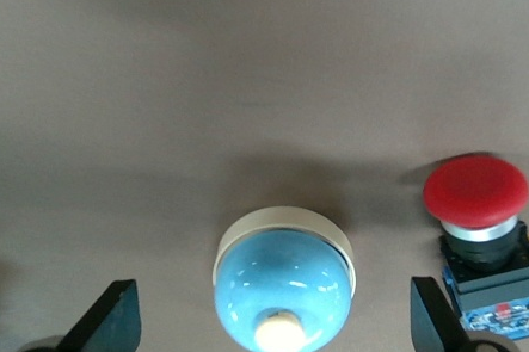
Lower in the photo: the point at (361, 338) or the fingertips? The point at (361, 338)
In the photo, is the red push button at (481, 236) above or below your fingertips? Above
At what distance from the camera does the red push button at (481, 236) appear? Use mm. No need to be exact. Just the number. 166
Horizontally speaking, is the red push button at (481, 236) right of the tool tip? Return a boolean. True
